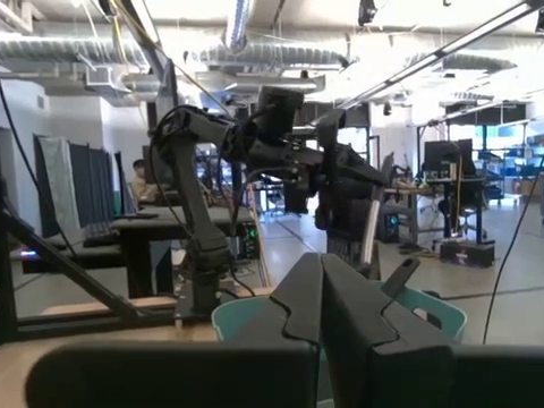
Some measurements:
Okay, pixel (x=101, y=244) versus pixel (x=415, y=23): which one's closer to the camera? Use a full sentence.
From the camera's viewpoint, the closer of pixel (x=101, y=244) and pixel (x=415, y=23) is pixel (x=101, y=244).
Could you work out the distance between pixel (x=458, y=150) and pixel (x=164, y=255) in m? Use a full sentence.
Measured point to point, pixel (x=458, y=150) and pixel (x=164, y=255) are 3.64 metres apart.
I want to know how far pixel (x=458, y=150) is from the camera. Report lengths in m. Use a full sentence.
The z-distance from the camera to pixel (x=458, y=150) is 3.93 metres.
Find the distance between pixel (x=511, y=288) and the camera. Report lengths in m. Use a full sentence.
The range from the camera to pixel (x=511, y=288) is 3.05 metres.
